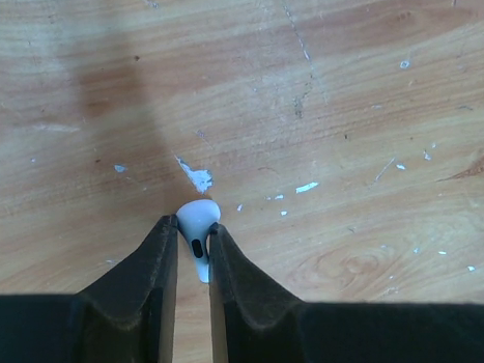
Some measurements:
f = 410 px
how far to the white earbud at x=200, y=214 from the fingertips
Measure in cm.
About 0.6 cm from the white earbud at x=200, y=214.
